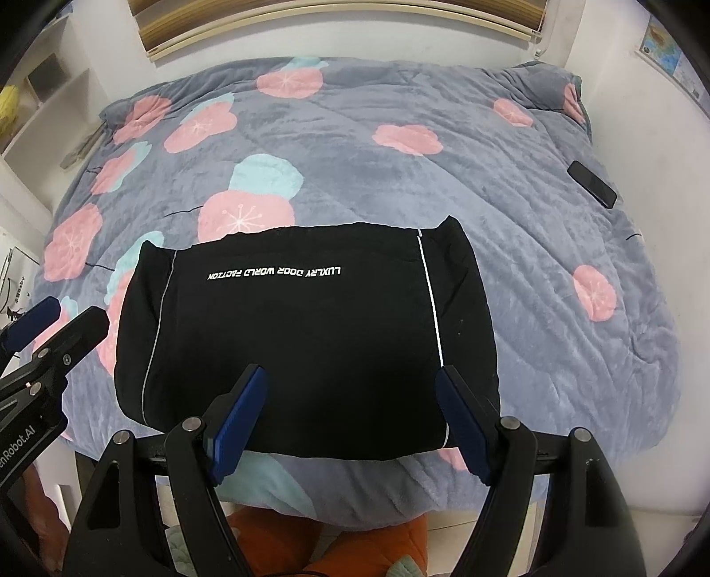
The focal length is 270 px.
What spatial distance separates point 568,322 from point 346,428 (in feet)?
1.368

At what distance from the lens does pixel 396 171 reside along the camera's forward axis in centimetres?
51.2

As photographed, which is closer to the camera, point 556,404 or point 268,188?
point 556,404

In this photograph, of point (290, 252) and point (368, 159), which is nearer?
point (290, 252)

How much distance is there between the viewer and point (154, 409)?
276 millimetres

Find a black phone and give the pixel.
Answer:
(593, 183)

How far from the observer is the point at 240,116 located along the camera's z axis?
0.608 meters

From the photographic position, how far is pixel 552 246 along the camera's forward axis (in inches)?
17.30

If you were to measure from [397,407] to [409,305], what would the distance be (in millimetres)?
120

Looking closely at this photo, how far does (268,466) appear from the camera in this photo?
30.2cm

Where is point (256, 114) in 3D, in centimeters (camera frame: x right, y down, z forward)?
(-27.0, -50.7, 60.8)

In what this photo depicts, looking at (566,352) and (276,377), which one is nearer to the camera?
(276,377)

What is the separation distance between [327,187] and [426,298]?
1.008ft

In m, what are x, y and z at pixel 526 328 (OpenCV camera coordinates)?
(0.283, 0.050, 0.386)

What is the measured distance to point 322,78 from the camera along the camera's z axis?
0.654m

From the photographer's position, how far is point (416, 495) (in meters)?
0.297

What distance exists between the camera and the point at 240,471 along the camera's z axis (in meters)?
0.296

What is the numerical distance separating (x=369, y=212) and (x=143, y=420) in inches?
19.64
